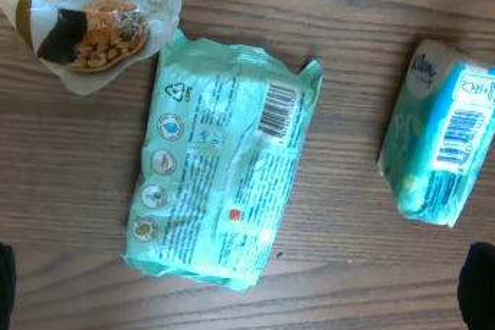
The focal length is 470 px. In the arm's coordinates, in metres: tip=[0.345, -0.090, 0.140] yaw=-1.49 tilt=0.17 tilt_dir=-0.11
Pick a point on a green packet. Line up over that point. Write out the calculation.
Green packet: pixel (233, 104)
Where the gripper would land: (222, 92)
Error right in the picture ≈ 0.005 m
Error up in the picture ≈ -0.005 m
Picture right, in the arm's axes = (cos(yaw), sin(yaw)) = (cos(-1.49), sin(-1.49)) = (0.081, -0.997)
Picture up, in the arm's axes = (-sin(yaw), cos(yaw)) = (0.997, 0.081)
Move = error right * picture right + error up * picture up = 0.005 * (0.081, -0.997) + (-0.005) * (0.997, 0.081) = (-0.005, -0.005) m
Goal = tip + move = (0.345, -0.090) + (-0.005, -0.005) = (0.340, -0.095) m
Length of the move = sqrt((-0.005)^2 + (-0.005)^2) = 0.007 m
Already lined up (within 0.02 m)? 0.007 < 0.02, so yes
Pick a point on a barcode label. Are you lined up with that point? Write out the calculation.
Barcode label: pixel (281, 103)
Where the gripper would land: (222, 92)
Error right in the picture ≈ 0.027 m
Error up in the picture ≈ -0.005 m
Picture right, in the arm's axes = (cos(yaw), sin(yaw)) = (cos(-1.49), sin(-1.49)) = (0.081, -0.997)
Picture up, in the arm's axes = (-sin(yaw), cos(yaw)) = (0.997, 0.081)
Move = error right * picture right + error up * picture up = 0.027 * (0.081, -0.997) + (-0.005) * (0.997, 0.081) = (-0.003, -0.027) m
Goal = tip + move = (0.345, -0.090) + (-0.003, -0.027) = (0.342, -0.117) m
Length of the move = sqrt((-0.003)^2 + (-0.027)^2) = 0.027 m
Lined up (within 0.02 m)? 0.027 >= 0.02, so no
